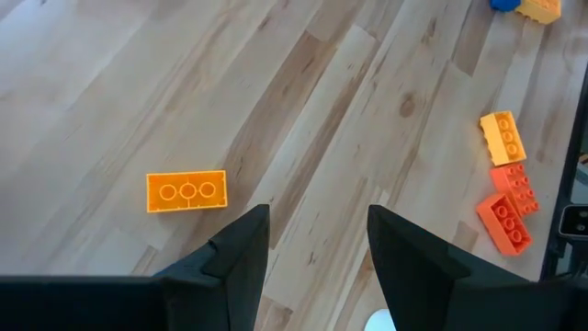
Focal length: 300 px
Q1. If the gripper were to line up with the flat orange three-stud brick, would it shift left or right?
A1. Left.

Q2. Along the gripper's pointing direction, how far is the fingertip plane from the flat orange three-stud brick? Report lengths in inches.
A2. 5.2 in.

